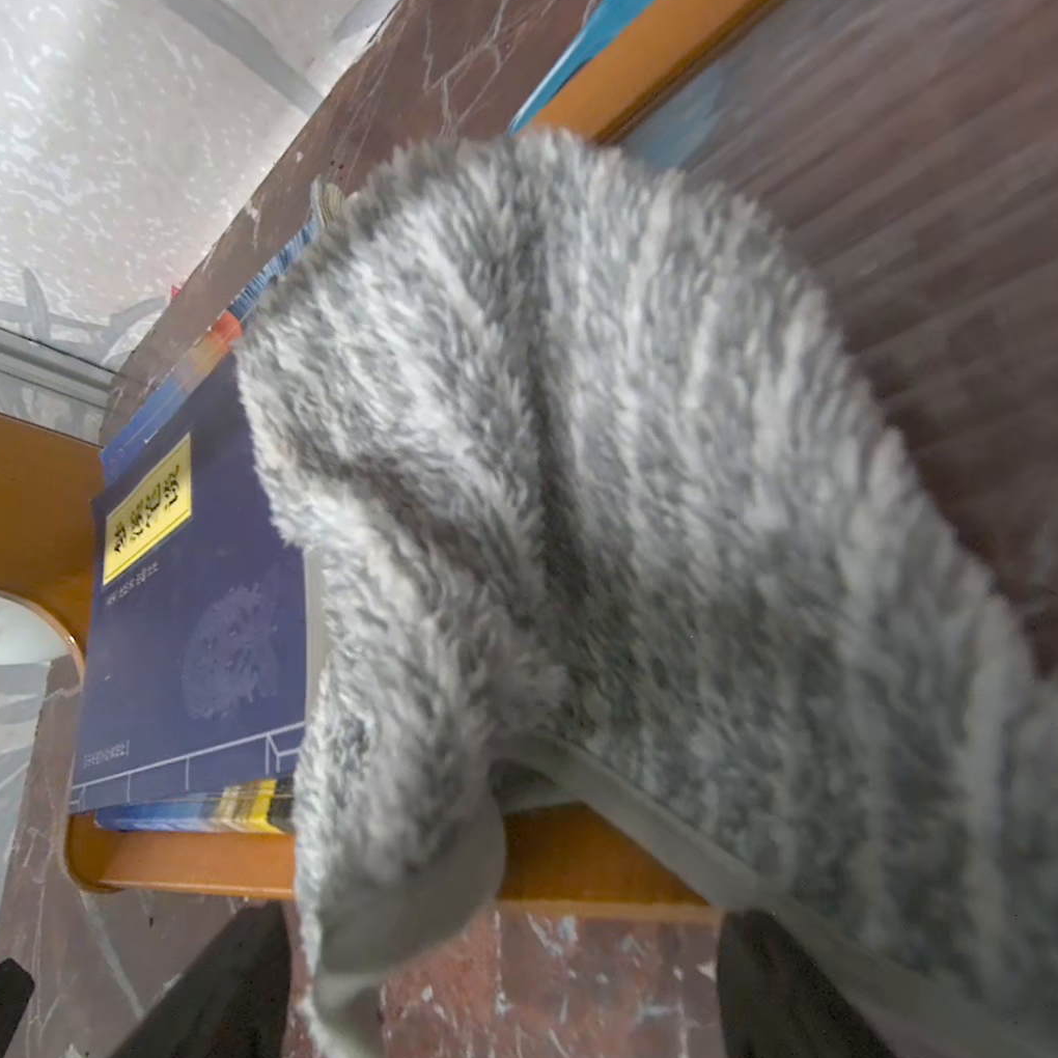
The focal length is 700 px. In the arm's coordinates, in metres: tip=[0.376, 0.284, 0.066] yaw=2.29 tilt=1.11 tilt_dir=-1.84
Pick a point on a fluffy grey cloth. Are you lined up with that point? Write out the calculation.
Fluffy grey cloth: at (661, 594)
Where the gripper would land, going straight down: (650, 919)
Gap right in the image ≈ 0.019 m
Gap up in the image ≈ 0.044 m
Image right, in the arm's axes = (cos(yaw), sin(yaw)) = (cos(2.29), sin(2.29)) = (-0.659, 0.752)
Image up, in the arm's axes = (-sin(yaw), cos(yaw)) = (-0.752, -0.659)
Move = gap right × image right + gap up × image up = 0.019 × (-0.659, 0.752) + 0.044 × (-0.752, -0.659) = (-0.046, -0.015) m
Goal = tip + move = (0.376, 0.284) + (-0.046, -0.015) = (0.330, 0.269) m
Distance to move = √((-0.046)² + (-0.015)²) = 0.048 m
Lined up (within 0.02 m)? 0.048 ≥ 0.02, so no
